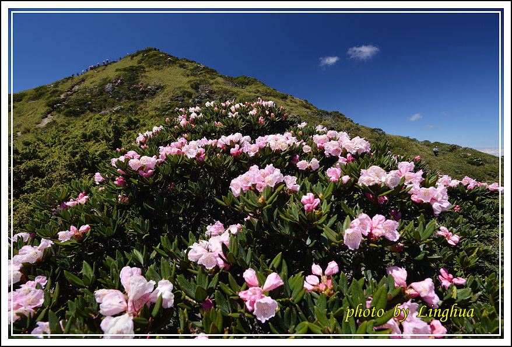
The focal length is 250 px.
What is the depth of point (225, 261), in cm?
46.0
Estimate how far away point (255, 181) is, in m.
0.570
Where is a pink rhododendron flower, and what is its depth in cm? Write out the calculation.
Pixel: (258, 295)
Opposite edges: (253, 269), (263, 322)
Size in pixels = sqrt((263 - 253)^2 + (322 - 269)^2) = 54 px
Actual size: about 8.3 cm
Distance = focal length * actual size / size in pixels = 250 * 8.3 / 54 = 38.4 cm
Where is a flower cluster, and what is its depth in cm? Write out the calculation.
Pixel: (130, 300)
Opposite edges: (100, 325), (166, 279)
Size in pixels = sqrt((166 - 100)^2 + (325 - 279)^2) = 80 px
Actual size: about 12.2 cm
Distance = focal length * actual size / size in pixels = 250 * 12.2 / 80 = 38.1 cm
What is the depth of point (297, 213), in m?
0.492
